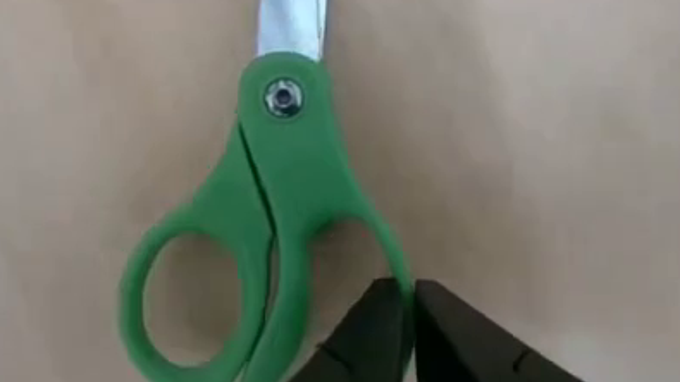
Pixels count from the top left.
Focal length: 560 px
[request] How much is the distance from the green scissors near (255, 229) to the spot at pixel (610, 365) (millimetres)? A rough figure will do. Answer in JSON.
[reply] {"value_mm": 79}
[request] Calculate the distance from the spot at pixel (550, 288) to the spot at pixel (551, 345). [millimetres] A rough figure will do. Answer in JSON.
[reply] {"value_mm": 13}
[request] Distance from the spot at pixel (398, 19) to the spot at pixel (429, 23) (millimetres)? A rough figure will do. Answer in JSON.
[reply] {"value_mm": 6}
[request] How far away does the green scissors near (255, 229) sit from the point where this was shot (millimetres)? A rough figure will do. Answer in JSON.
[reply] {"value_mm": 109}
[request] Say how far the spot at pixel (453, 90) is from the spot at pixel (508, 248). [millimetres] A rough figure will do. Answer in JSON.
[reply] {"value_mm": 34}
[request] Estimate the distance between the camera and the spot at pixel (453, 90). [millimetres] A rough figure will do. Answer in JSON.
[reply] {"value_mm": 111}
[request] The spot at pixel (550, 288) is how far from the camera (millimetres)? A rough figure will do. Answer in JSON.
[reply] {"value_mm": 114}
